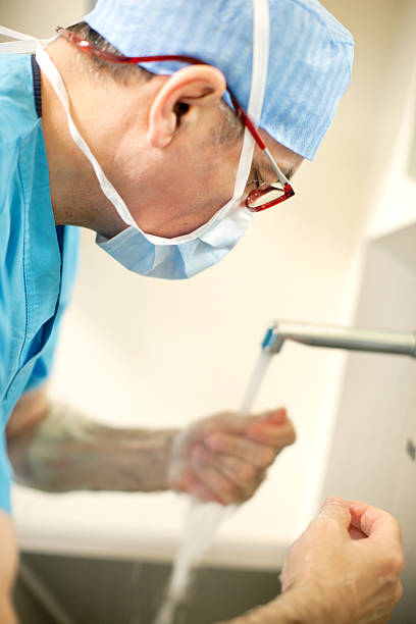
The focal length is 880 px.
1. The eyeglasses at x=262, y=190 — real length?
20.0 centimetres.
2. Compute the depth of the eyeglasses at x=262, y=190 in camera coordinates.
61.1 centimetres.
